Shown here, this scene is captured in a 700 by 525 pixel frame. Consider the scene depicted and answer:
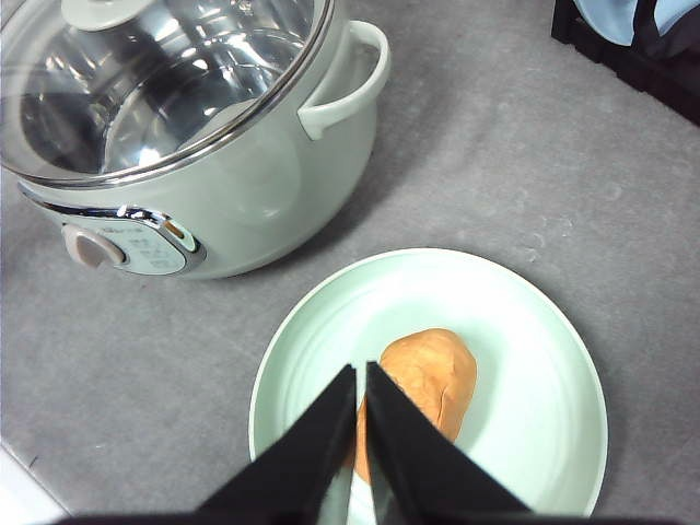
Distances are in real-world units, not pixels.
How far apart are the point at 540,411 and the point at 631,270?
11.0cm

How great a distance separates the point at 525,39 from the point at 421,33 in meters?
0.092

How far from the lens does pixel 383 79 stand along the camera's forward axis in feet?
0.896

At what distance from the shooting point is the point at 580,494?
0.254m

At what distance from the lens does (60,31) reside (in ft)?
1.174

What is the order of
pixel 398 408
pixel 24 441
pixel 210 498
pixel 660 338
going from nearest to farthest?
pixel 210 498, pixel 398 408, pixel 660 338, pixel 24 441

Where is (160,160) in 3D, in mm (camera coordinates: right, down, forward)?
(-102, -52, 255)

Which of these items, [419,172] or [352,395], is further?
[419,172]

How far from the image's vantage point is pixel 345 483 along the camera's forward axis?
3.71 inches

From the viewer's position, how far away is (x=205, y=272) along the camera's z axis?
1.101ft

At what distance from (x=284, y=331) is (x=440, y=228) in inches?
5.28

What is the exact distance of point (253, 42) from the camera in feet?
1.328

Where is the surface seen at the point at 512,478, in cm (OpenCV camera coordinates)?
(8.5, 12.1, 27.6)

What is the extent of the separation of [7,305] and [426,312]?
0.350 metres

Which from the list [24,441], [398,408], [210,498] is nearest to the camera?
[210,498]

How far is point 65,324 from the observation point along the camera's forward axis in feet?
1.290

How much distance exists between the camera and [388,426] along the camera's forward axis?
0.091 meters

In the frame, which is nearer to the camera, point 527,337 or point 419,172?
point 527,337

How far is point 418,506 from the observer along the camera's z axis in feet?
0.221

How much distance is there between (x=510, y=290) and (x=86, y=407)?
0.305 m

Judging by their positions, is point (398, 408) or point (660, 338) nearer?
point (398, 408)

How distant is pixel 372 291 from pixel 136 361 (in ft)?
0.599

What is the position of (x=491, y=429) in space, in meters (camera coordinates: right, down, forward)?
(0.077, 0.098, 0.289)
